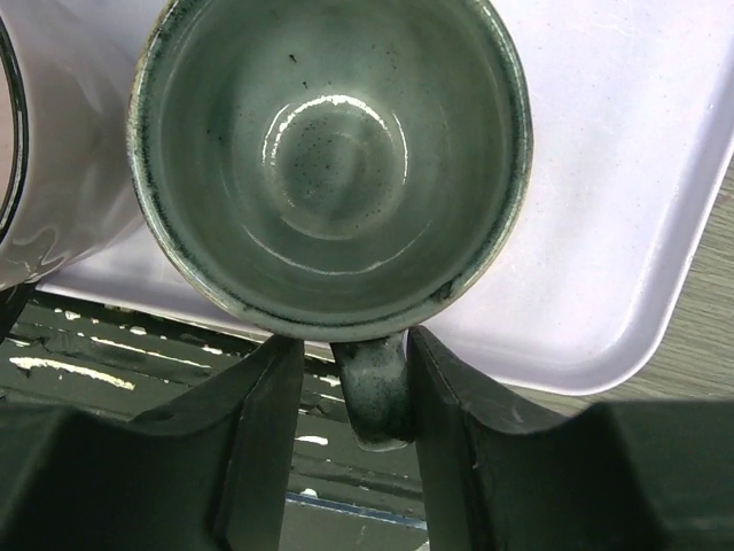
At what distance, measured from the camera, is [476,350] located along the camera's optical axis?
0.626 ft

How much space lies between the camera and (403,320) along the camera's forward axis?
95 mm

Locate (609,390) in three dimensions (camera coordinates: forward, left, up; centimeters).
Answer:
(20.2, -11.2, -5.0)

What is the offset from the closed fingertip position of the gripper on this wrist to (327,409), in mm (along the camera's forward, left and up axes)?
(47, 12, -38)

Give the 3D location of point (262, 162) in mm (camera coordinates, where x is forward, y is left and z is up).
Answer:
(117, 26, 31)

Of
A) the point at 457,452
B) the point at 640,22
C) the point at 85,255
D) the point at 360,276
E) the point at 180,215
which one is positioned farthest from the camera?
the point at 640,22

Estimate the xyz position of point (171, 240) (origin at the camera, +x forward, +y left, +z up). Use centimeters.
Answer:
(8.9, 3.8, 0.8)

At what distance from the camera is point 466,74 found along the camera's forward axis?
0.102 meters

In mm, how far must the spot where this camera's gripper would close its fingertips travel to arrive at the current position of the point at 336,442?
74

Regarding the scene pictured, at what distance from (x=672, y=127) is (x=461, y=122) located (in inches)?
4.74

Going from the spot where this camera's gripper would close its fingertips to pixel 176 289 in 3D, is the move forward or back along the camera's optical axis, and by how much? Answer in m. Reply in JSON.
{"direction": "forward", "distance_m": 0.030}

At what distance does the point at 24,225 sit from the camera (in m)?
0.093

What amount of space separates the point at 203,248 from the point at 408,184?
0.192ft

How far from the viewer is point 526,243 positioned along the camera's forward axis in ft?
0.599

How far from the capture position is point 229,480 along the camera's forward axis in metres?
0.064

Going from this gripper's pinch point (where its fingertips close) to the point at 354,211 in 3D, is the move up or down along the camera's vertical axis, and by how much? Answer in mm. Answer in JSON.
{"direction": "up", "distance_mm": 37}

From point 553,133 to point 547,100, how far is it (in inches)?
0.50

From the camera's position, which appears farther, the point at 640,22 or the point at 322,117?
the point at 640,22

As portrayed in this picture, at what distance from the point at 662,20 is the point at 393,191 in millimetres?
134

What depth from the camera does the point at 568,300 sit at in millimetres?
188

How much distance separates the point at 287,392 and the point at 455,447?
0.051 meters

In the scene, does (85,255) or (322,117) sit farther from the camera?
(85,255)

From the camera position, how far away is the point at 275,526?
97mm

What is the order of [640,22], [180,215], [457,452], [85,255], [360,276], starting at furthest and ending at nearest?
[640,22], [85,255], [360,276], [180,215], [457,452]

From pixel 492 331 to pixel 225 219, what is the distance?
0.127m

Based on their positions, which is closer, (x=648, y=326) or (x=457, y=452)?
(x=457, y=452)

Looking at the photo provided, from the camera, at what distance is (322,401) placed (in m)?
0.195
